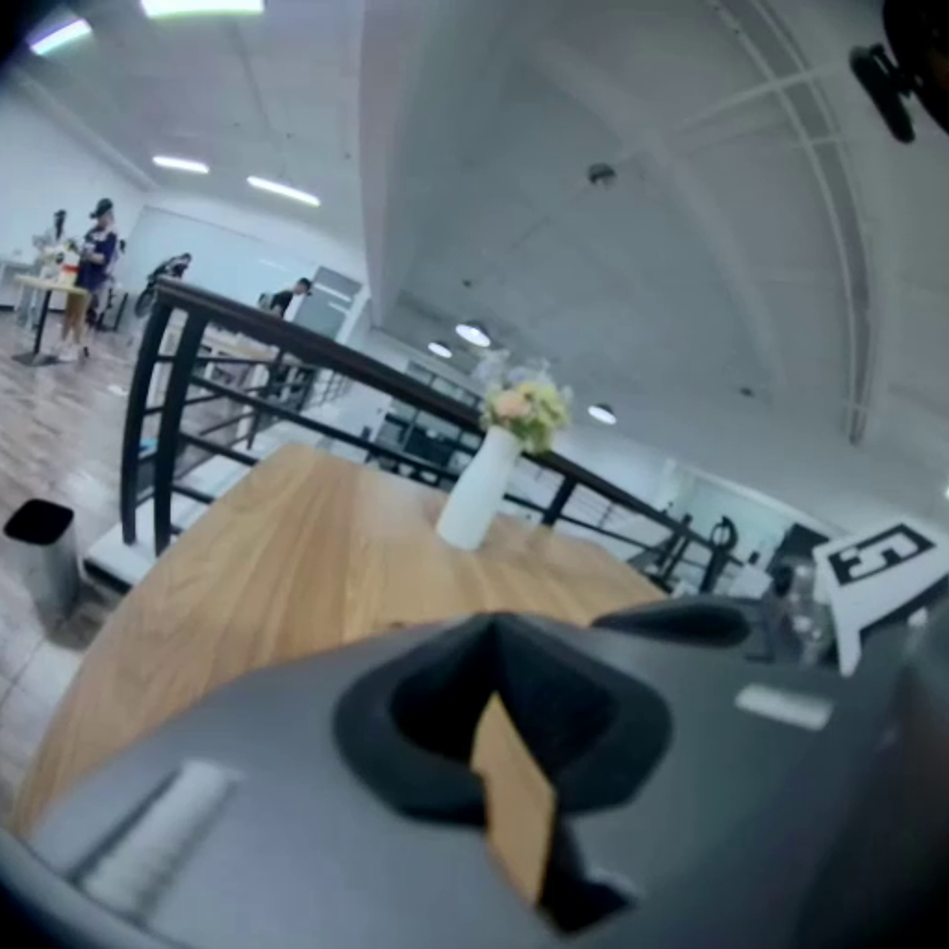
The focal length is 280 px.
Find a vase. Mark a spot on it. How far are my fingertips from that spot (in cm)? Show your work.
Where the fingertips would meet: pixel (508, 602), depth ≈ 11.0 cm
Vase: pixel (469, 512), depth ≈ 51.3 cm
Forward = object depth - fingertip depth = 51.3 - 11.0 = 40.3 cm
Right of the fingertips ≈ -4.4 cm
Down from the fingertips ≈ 1.7 cm
Straight-line distance = sqrt(forward^2 + right^2 + down^2) = sqrt(40.3^2 + (-4.4)^2 + 1.7^2) = 40.6 cm
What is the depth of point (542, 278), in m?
3.382
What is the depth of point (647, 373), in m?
4.501
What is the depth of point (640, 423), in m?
5.612
